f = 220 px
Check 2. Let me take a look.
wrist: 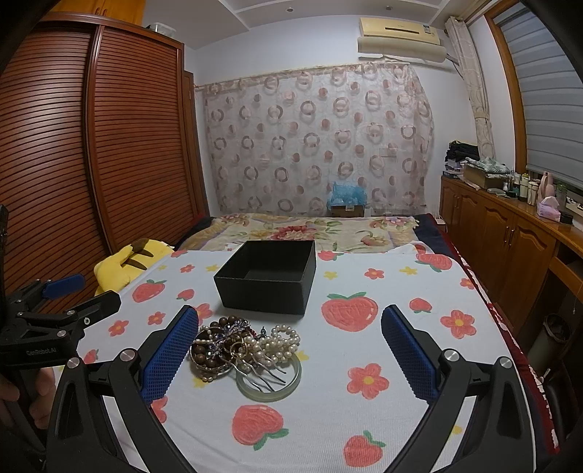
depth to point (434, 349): 0.07 m
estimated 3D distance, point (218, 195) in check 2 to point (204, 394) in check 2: 2.42 m
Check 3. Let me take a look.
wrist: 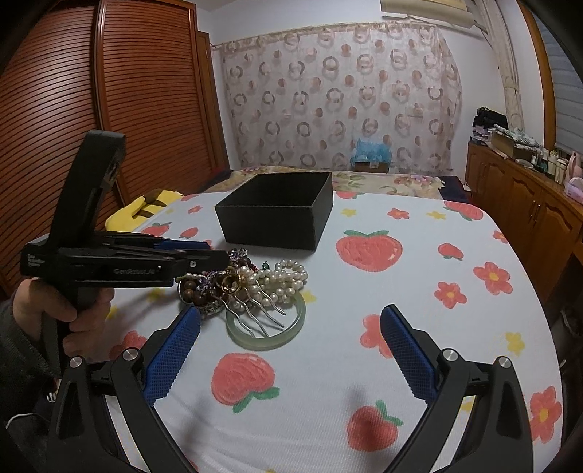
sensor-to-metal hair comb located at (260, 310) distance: 0.20 m
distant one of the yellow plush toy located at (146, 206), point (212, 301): the yellow plush toy located at (146, 206)
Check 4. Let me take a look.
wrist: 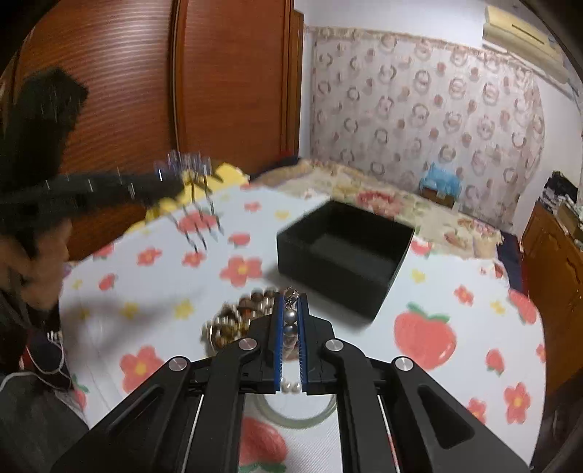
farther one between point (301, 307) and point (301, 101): point (301, 101)
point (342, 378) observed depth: 0.06 m
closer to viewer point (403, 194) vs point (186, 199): point (186, 199)
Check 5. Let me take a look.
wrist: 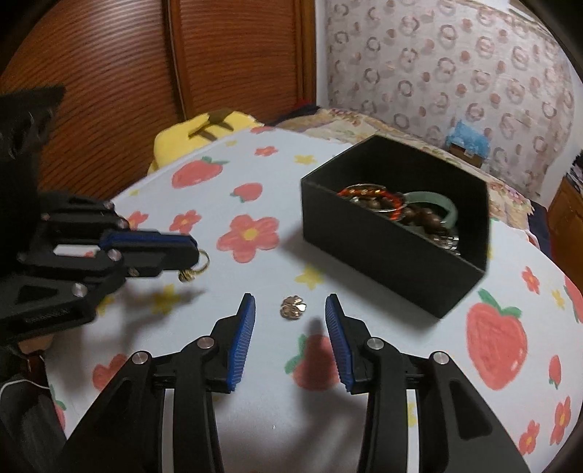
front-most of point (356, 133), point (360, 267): point (360, 267)
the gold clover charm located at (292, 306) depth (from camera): 0.14 m
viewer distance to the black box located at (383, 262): 0.13 m
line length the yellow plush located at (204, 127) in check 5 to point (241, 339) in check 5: 0.68 m
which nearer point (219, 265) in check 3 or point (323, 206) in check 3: point (219, 265) in check 3
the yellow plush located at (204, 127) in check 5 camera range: 0.58 m
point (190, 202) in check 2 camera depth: 1.37 m
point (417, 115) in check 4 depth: 1.47 m
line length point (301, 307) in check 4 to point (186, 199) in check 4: 0.63 m
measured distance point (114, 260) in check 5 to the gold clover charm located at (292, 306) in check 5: 0.11 m
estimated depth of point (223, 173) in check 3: 1.40 m
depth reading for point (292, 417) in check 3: 0.12 m
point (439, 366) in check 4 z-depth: 0.16 m
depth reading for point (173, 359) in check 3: 0.08 m
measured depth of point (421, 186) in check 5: 0.19 m
